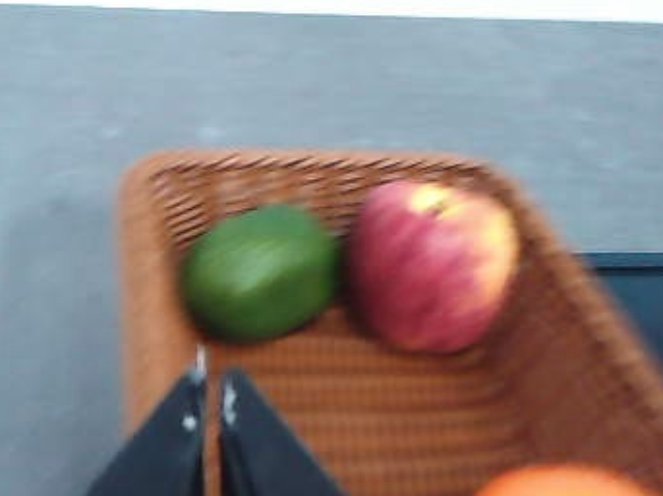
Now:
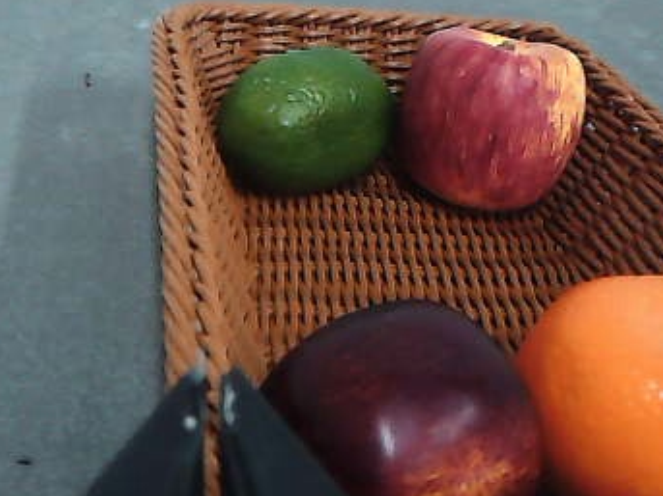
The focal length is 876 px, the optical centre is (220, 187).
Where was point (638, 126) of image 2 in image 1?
[559, 284]
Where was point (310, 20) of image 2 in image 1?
[267, 164]
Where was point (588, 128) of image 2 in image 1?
[517, 274]
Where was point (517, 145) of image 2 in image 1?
[450, 304]
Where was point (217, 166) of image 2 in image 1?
[180, 334]
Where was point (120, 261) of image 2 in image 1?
[94, 419]
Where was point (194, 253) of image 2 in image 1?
hidden
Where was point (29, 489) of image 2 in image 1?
out of view
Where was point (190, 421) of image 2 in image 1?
on the gripper
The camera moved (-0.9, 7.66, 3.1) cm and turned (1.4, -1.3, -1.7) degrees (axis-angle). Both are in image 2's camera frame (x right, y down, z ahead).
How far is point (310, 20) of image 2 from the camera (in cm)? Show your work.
Match in image 1: (267, 164)
Lens distortion: small
Without the rotation = (267, 164) rotated by (-1.4, 1.3, 1.7) degrees = (287, 187)
Shift in y = 187 − 20 = 167 px
Pixels from centre = 187 − 187 = 0 px
Depth = (focal length × move down − pixels from centre × move ahead) ÷ shift = (876 × 7.66 − 0 × 3.1) ÷ 167 = (6710.16 − 0) ÷ 167 = 6710.16 ÷ 167 = 40.2 cm
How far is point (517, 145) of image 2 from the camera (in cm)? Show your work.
Match in image 1: (450, 304)
Lens distortion: small
Without the rotation = (450, 304) rotated by (-1.4, 1.3, 1.7) degrees = (468, 334)
Shift in y = 334 − 145 = 189 px
Pixels from centre = 334 − 187 = 147 px
Depth = (focal length × move down − pixels from centre × move ahead) ÷ shift = (876 × 7.66 − 147 × 3.1) ÷ 189 = (6710.16 − 455.7) ÷ 189 = 6254.46 ÷ 189 = 33.1 cm
